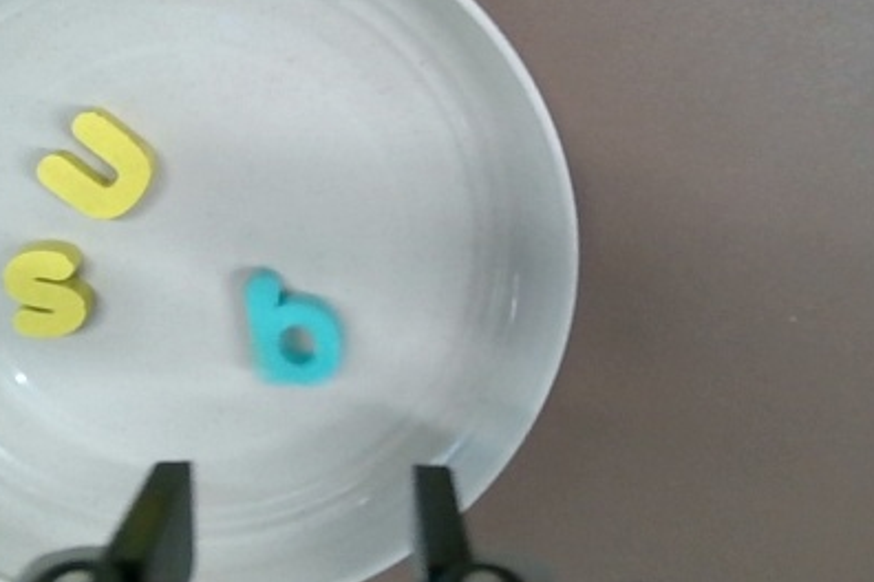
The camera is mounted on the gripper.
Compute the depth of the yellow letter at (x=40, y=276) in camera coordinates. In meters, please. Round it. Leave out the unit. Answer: 0.22
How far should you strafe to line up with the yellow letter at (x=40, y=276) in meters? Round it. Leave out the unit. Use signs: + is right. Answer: -0.07
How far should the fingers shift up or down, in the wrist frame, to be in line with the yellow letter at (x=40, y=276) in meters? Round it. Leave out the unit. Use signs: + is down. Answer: -0.03
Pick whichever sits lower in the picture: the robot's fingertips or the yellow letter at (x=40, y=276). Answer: the robot's fingertips
